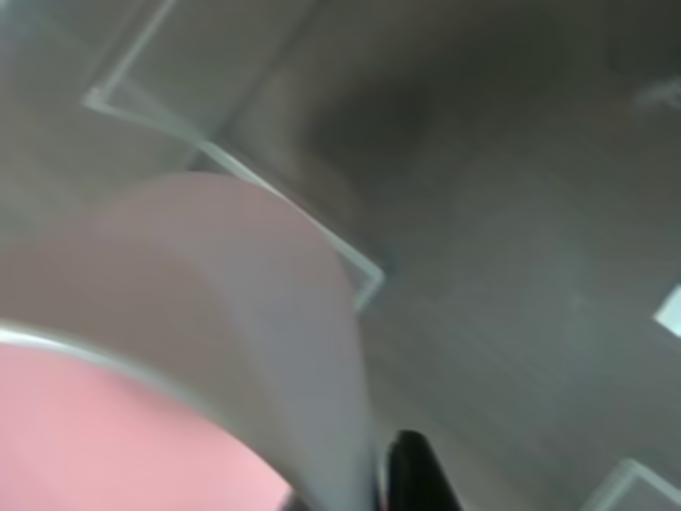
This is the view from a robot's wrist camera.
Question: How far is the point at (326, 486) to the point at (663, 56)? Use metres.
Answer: 0.195

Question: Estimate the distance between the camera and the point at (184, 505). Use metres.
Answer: 0.146

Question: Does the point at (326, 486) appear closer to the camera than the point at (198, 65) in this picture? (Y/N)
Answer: Y

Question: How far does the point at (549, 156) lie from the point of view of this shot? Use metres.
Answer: 0.227

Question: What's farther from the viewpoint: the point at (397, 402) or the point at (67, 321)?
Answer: point at (397, 402)

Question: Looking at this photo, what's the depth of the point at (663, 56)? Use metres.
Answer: 0.220

